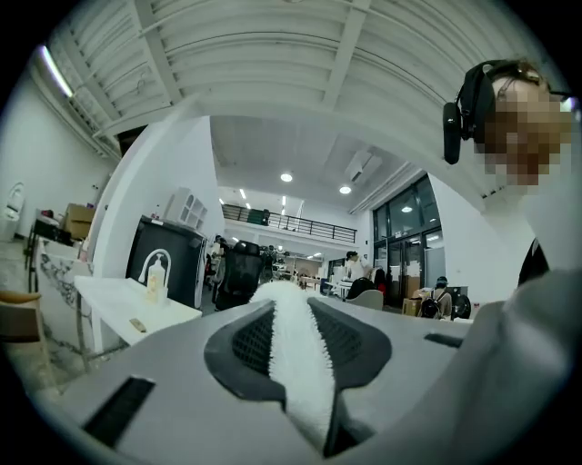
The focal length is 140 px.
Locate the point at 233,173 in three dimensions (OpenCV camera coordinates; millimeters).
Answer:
(-3301, -3137, 6924)

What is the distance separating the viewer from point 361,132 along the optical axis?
1.22m

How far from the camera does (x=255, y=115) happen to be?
1.22 meters

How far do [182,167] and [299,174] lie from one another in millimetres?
5706

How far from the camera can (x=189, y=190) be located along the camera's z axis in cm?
215.9

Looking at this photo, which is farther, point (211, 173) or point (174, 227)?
point (211, 173)

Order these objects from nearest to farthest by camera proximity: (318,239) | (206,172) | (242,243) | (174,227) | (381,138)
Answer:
(174,227) < (381,138) < (242,243) < (206,172) < (318,239)

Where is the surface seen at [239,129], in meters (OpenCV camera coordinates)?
(-2.183, -4.149, 4.662)

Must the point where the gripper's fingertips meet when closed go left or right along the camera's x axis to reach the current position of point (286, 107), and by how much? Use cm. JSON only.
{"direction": "left", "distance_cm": 7.0}

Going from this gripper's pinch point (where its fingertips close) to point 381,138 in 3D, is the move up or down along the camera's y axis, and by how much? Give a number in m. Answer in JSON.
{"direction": "up", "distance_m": 1.090}

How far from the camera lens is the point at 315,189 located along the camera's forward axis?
725.8cm

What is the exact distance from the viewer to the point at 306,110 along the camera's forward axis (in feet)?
3.64

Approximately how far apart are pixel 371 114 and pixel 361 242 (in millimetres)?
6448

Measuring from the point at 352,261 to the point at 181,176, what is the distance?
153.76 inches

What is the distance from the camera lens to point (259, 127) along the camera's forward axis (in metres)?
4.58

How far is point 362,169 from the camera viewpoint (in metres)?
5.07

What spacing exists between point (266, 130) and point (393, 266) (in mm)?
7336

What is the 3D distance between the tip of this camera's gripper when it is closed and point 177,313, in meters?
0.89

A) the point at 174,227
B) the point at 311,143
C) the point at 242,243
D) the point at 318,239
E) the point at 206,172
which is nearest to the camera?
the point at 174,227

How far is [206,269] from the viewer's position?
114.77 inches

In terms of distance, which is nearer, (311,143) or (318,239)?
(311,143)

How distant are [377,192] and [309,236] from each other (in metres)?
3.86

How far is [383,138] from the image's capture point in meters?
1.20

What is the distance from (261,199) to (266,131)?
3651 millimetres

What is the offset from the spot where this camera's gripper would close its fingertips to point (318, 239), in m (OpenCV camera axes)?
(1.294, 0.395, 6.755)

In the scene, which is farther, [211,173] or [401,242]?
[401,242]

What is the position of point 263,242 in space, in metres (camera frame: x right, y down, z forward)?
(-1.579, 0.663, 7.158)
